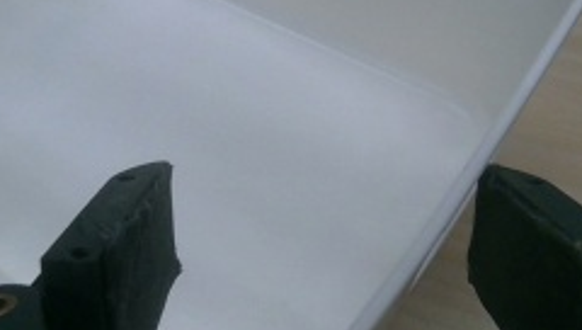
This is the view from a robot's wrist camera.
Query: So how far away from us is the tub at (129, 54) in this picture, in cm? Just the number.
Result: 25.7
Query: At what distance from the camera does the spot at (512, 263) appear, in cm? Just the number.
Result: 8.5
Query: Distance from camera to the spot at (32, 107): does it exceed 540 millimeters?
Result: No.
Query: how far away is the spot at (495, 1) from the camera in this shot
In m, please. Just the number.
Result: 0.210
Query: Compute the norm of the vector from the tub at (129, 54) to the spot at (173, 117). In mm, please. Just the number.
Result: 49
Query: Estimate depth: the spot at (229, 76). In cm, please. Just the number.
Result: 24.6
